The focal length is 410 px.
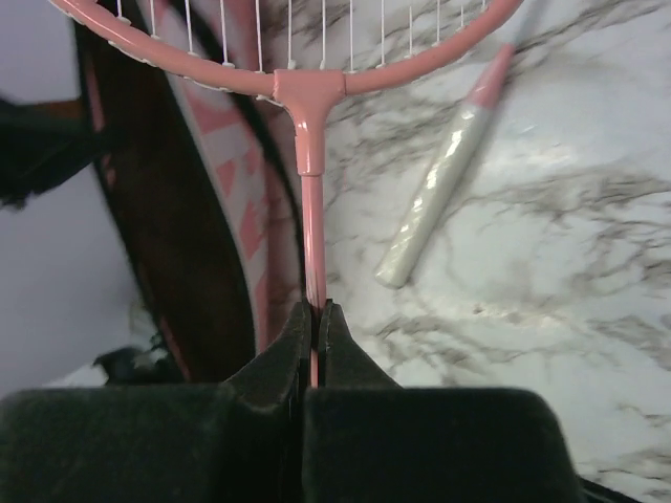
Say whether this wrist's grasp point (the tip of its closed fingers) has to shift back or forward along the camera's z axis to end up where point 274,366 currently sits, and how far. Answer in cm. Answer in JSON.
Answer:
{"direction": "back", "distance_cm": 6.3}

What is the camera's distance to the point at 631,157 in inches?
10.09

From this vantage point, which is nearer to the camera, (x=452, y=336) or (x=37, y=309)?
(x=452, y=336)

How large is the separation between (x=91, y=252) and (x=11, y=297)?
0.479ft

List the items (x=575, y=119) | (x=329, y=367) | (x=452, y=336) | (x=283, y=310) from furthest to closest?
(x=283, y=310), (x=452, y=336), (x=575, y=119), (x=329, y=367)

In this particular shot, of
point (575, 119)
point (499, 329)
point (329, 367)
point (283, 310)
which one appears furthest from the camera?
point (283, 310)

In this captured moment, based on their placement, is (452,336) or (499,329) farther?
(452,336)

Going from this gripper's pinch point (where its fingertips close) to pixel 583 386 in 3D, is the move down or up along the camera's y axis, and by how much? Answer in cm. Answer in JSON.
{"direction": "down", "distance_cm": 7.4}

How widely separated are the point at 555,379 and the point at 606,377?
34 mm

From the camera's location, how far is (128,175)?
376 mm

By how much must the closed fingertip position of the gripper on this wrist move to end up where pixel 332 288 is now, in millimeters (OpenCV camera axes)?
(0, 18, 297)

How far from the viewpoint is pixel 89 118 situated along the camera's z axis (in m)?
0.354

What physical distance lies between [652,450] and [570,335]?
0.273ft

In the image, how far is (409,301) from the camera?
1.249 ft

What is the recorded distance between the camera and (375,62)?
37.9 cm

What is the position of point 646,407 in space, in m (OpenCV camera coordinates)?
(0.200, 0.100, 0.264)

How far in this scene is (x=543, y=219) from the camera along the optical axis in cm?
29.5

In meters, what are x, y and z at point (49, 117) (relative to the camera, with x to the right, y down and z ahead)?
(-0.244, -0.115, 0.344)

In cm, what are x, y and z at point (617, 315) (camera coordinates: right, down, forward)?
(18.5, 4.1, 27.0)

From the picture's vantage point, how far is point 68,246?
0.758 meters

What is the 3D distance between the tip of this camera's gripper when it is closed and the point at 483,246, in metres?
0.218

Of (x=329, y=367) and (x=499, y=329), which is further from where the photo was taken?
(x=499, y=329)

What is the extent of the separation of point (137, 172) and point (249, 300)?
155 millimetres

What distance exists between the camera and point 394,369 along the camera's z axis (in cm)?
40.0

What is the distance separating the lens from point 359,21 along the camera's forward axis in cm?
38.6

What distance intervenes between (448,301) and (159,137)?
0.941 feet

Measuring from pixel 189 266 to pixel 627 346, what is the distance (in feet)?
1.172
